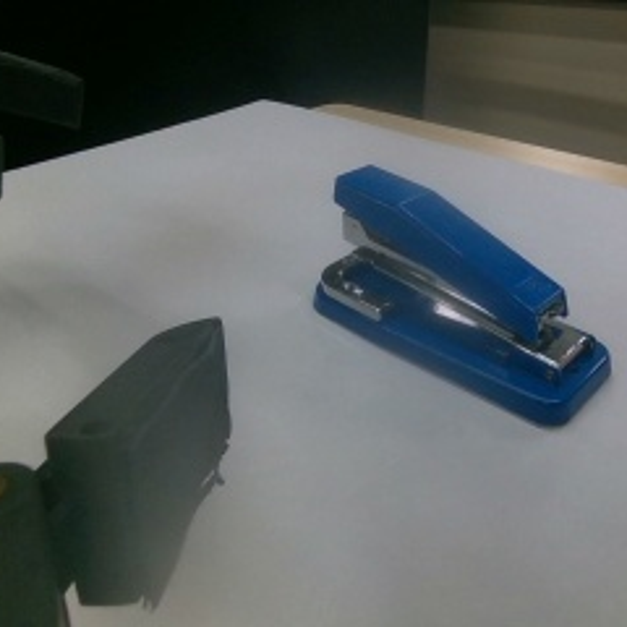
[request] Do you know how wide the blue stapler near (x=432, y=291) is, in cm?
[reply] 5.8
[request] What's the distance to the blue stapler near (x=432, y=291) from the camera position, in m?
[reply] 0.237
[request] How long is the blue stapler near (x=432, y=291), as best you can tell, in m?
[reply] 0.128
